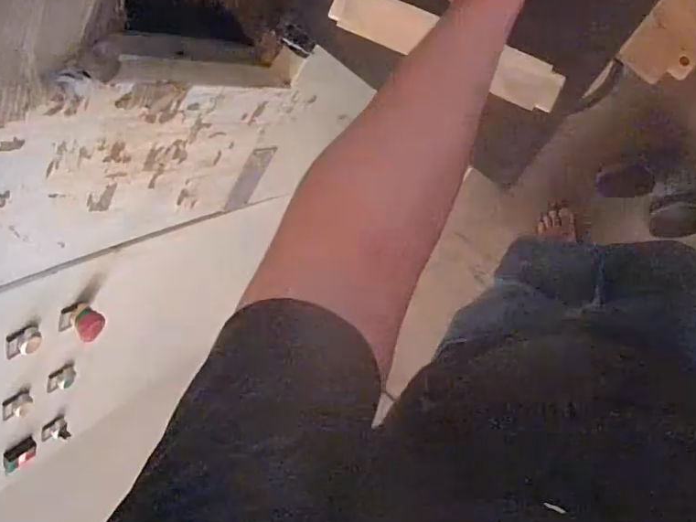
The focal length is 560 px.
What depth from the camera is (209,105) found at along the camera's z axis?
0.56 m

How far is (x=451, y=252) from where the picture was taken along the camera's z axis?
4.417 feet

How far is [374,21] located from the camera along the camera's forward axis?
51.1 cm

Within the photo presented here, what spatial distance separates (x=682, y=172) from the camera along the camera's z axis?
1.09 meters

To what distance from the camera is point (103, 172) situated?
1.547 feet
